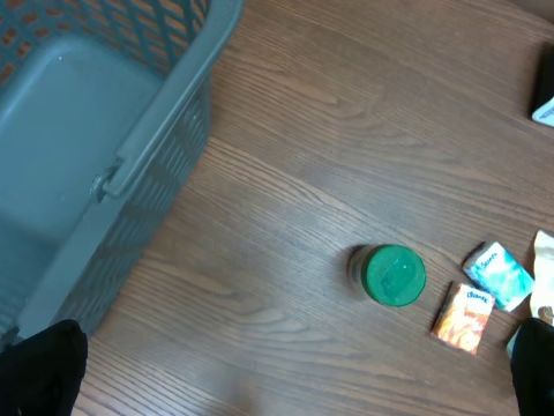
Guess how far the spot at (53,306) is from the lens.
(A) 10.8 centimetres
(B) 21.3 centimetres
(B) 21.3 centimetres
Work out which of the spot at (549,35) and the spot at (195,332) is closer to the camera.
(A) the spot at (549,35)
(B) the spot at (195,332)
(B) the spot at (195,332)
Please report the distance between the lens and the spot at (553,262).
(A) 25.6 centimetres
(B) 47.9 centimetres
(C) 89.7 centimetres
(B) 47.9 centimetres
Give me the depth of the spot at (236,191).
(A) 168.8 centimetres
(B) 47.9 centimetres
(C) 316.9 centimetres
(D) 89.9 centimetres
(B) 47.9 centimetres
i need the depth for the spot at (127,118)
(A) 47.9 centimetres
(B) 23.8 centimetres
(A) 47.9 centimetres
The spot at (529,116) is how far from the camera?
(A) 51.1 centimetres
(B) 26.7 centimetres
(A) 51.1 centimetres
Measure the spot at (529,116) to the spot at (549,35), straight line.
(A) 25.9 centimetres
(B) 13.0 centimetres
(B) 13.0 centimetres
